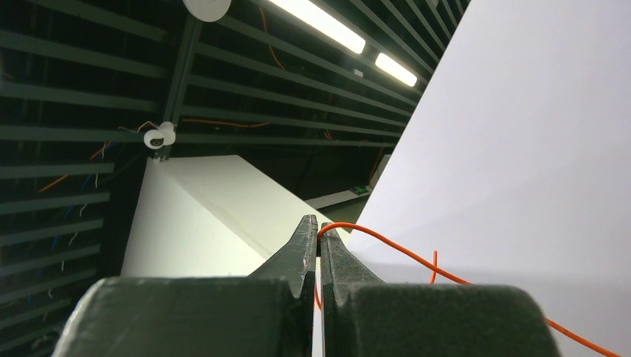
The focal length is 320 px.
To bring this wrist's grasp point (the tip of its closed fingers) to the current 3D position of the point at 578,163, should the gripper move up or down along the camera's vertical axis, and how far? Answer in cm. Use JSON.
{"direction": "up", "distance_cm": 5.3}

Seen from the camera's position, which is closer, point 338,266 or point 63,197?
point 338,266

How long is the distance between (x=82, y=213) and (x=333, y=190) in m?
2.429

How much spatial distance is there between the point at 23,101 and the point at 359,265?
1414mm

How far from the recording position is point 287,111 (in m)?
2.238

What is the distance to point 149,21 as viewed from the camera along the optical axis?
122.6 centimetres

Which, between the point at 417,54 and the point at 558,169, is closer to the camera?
the point at 558,169

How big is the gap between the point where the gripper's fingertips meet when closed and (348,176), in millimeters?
3558

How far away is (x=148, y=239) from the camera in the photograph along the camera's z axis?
4.906ft

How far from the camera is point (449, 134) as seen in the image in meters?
0.704

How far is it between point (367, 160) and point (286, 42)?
223.3cm

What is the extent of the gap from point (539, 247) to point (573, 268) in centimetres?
6.4

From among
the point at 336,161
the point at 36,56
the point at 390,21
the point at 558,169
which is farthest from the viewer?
the point at 336,161

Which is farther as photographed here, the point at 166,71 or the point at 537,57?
the point at 166,71

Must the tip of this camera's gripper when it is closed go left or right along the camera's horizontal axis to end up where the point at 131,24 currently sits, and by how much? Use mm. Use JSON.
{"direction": "left", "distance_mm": 669}

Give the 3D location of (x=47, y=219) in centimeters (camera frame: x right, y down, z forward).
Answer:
(-111.8, 15.5, 129.4)

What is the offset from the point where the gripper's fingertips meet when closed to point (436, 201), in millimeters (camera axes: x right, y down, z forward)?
(262, 25, 577)

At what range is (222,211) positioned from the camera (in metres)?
1.320

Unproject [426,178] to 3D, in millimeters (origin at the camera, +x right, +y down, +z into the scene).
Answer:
(241, -8, 733)

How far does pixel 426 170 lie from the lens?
0.733 metres

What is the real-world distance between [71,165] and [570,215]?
1558mm

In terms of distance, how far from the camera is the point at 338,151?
321.6 centimetres

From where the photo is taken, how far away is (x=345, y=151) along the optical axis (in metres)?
3.322

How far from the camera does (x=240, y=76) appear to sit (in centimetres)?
174.4

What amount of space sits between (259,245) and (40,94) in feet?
2.849

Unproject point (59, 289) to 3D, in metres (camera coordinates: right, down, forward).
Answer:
(-1.228, 0.507, 1.491)

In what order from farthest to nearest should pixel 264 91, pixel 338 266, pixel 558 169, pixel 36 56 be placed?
pixel 264 91
pixel 36 56
pixel 558 169
pixel 338 266
